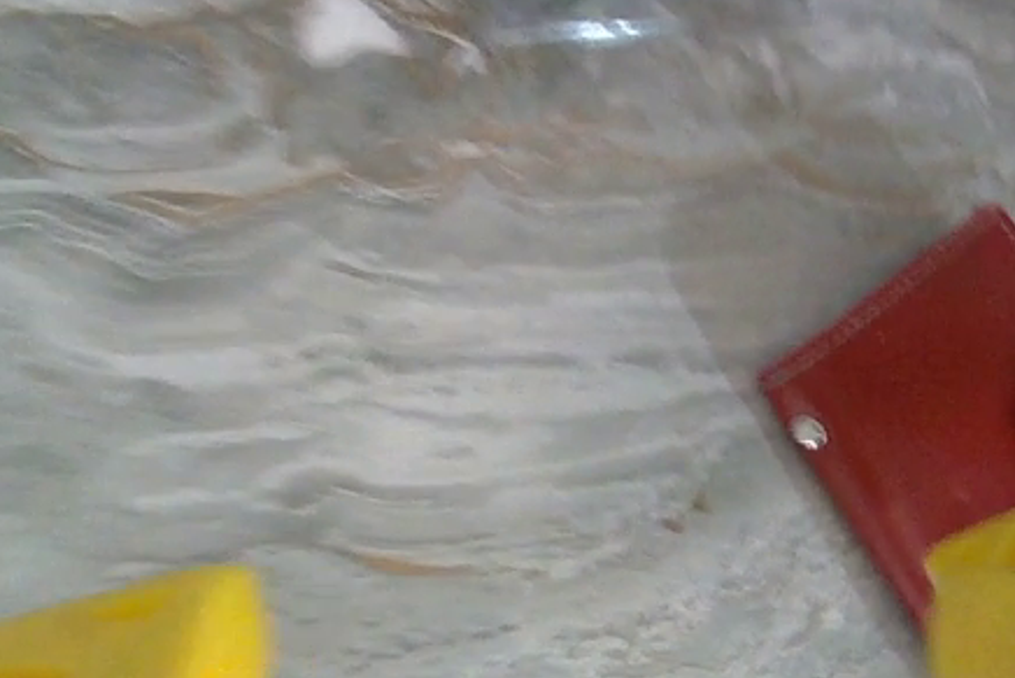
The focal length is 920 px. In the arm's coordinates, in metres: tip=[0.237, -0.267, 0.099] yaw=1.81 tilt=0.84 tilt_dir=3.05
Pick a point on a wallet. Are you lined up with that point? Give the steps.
Wallet: at (941, 406)
Where the gripper would land if lowered vertically: (440, 605)
Error right in the image ≈ 0.111 m
Error up in the image ≈ 0.043 m
Image right, in the arm's axes = (cos(yaw), sin(yaw)) = (cos(1.81), sin(1.81)) = (-0.237, 0.972)
Image up, in the arm's axes = (-sin(yaw), cos(yaw)) = (-0.972, -0.237)
Move = error right × image right + error up × image up = 0.111 × (-0.237, 0.972) + 0.043 × (-0.972, -0.237) = (-0.068, 0.098) m
Target = tip + move = (0.237, -0.267) + (-0.068, 0.098) = (0.169, -0.169) m
Length of the move = √((-0.068)² + 0.098²) = 0.119 m
Lined up (within 0.02 m)? 0.119 ≥ 0.02, so no
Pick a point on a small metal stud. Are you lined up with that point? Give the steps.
Small metal stud: at (808, 429)
Where the gripper would land if lowered vertically: (440, 605)
Error right in the image ≈ 0.080 m
Error up in the image ≈ 0.037 m
Image right, in the arm's axes = (cos(yaw), sin(yaw)) = (cos(1.81), sin(1.81)) = (-0.237, 0.972)
Image up, in the arm's axes = (-sin(yaw), cos(yaw)) = (-0.972, -0.237)
Move = error right × image right + error up × image up = 0.080 × (-0.237, 0.972) + 0.037 × (-0.972, -0.237) = (-0.055, 0.069) m
Target = tip + move = (0.237, -0.267) + (-0.055, 0.069) = (0.182, -0.198) m
Length of the move = √((-0.055)² + 0.069²) = 0.088 m
Lined up (within 0.02 m)? 0.088 ≥ 0.02, so no
